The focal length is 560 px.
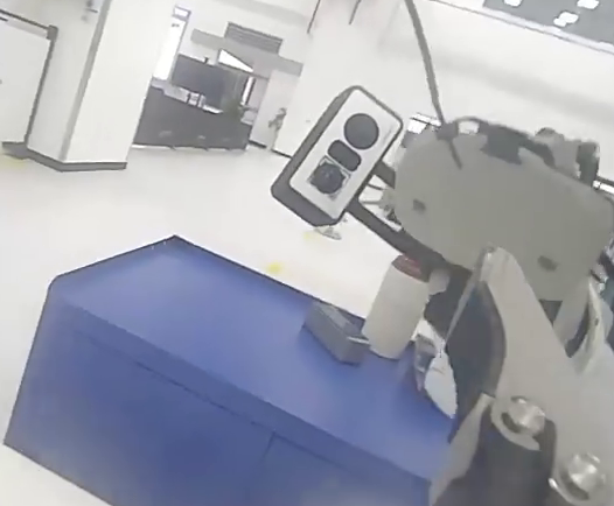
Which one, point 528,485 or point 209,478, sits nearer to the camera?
point 528,485

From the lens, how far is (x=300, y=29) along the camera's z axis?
7.505 metres

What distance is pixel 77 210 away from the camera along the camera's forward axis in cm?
346.5

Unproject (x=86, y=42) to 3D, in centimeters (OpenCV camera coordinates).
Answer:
(-164.2, -159.7, 393.5)

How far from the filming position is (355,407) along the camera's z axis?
697 millimetres

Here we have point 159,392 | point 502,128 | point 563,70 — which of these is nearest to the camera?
point 502,128

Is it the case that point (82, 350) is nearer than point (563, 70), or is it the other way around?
point (82, 350)

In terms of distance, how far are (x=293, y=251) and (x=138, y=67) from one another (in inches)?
80.14

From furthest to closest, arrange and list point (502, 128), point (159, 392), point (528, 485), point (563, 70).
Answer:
1. point (563, 70)
2. point (159, 392)
3. point (502, 128)
4. point (528, 485)

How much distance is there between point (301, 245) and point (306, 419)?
4.060 m

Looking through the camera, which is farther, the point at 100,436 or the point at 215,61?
the point at 215,61

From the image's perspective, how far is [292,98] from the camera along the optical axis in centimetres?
786.6

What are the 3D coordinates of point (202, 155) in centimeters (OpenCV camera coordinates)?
(-130.3, -123.0, 691.9)

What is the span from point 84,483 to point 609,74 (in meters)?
7.878

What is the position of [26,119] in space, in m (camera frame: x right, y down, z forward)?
(-2.196, -1.055, 4.058)

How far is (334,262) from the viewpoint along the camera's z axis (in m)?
4.473

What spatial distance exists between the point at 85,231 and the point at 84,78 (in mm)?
1498

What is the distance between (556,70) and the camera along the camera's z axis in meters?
7.179

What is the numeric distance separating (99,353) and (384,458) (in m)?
0.333

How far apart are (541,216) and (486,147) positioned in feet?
0.080

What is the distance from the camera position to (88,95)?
4.068 m

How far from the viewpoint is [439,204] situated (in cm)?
18.4

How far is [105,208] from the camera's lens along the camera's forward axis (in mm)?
3737
